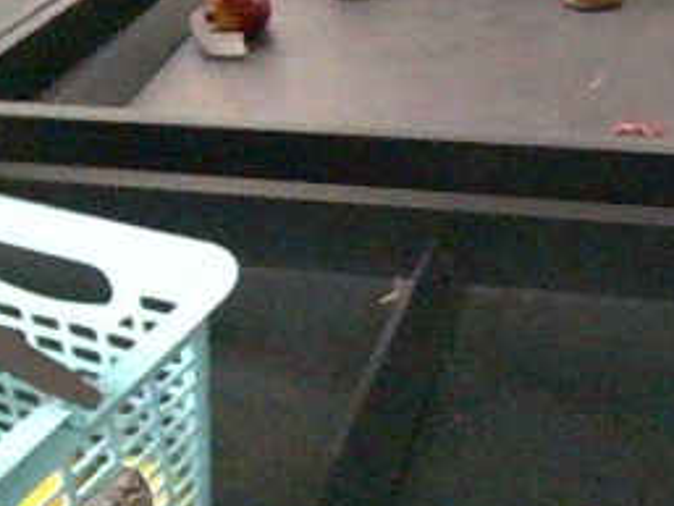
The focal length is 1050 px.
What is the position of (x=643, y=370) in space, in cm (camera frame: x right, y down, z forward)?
(22.2, 8.6, 73.4)

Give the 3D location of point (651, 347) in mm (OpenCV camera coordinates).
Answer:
(234, 71, 754)

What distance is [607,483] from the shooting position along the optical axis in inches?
25.50

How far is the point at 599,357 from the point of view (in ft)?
2.477

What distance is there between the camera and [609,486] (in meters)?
0.645

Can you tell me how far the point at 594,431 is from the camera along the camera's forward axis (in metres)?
0.691

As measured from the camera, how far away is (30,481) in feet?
1.491

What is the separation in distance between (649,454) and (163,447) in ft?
1.034

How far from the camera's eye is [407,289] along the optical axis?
736 mm

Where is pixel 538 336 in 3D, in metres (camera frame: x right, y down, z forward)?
(0.154, 0.064, 0.785)

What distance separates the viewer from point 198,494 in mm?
593

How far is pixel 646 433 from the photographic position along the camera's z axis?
68.1cm

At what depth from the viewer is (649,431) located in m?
0.683
